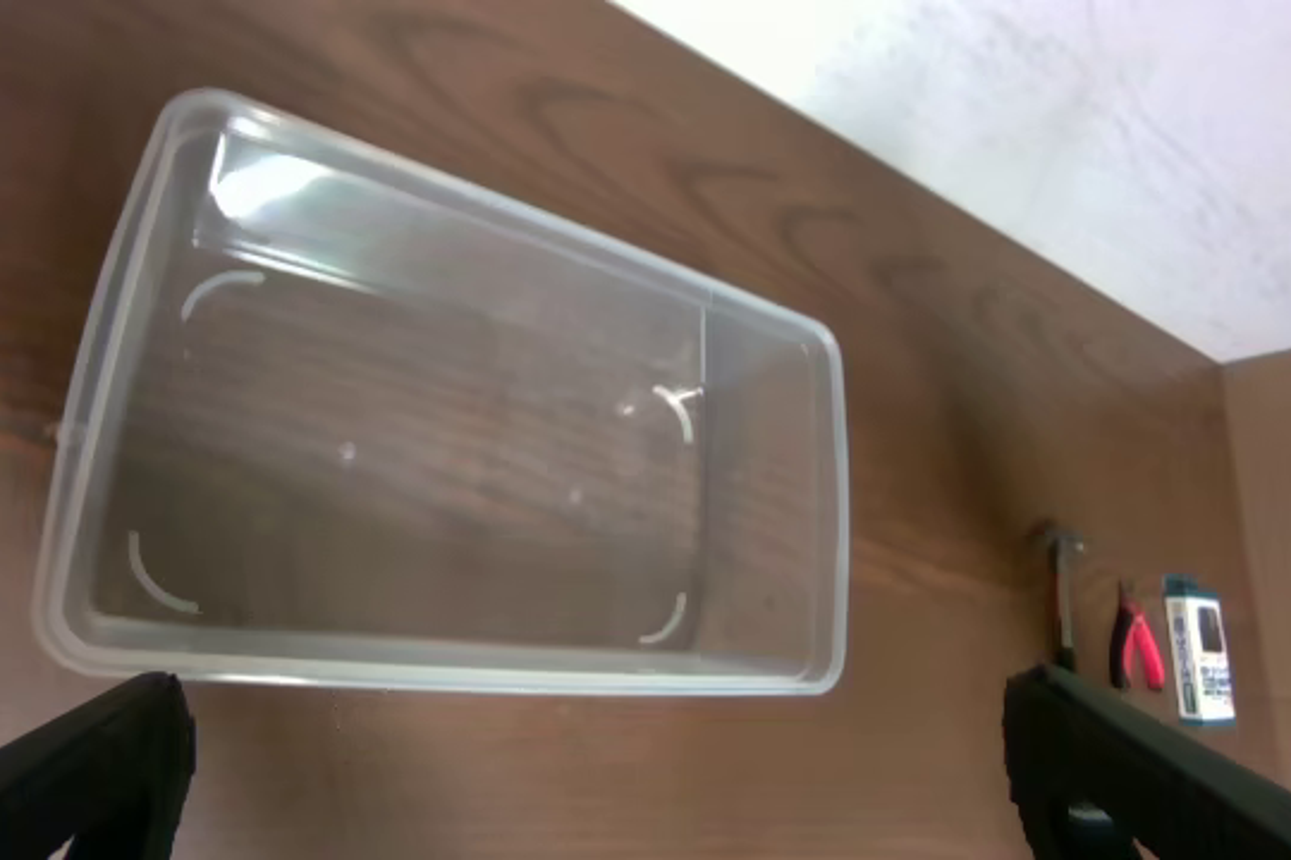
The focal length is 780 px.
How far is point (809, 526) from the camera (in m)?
0.40
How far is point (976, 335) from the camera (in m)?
0.68
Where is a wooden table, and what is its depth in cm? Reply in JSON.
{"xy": [983, 431], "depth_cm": 66.0}
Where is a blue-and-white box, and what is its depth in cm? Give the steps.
Location: (1198, 650)
Endpoints: (1191, 579), (1208, 723)
Size in pixels = √((1208 − 1191)² + (723 − 579)²) = 145 px
Actual size ≈ 14.1 cm
Depth = focal length × actual size ÷ size in pixels = 780 × 14.1 ÷ 145 = 75.8 cm
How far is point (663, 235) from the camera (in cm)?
49.1
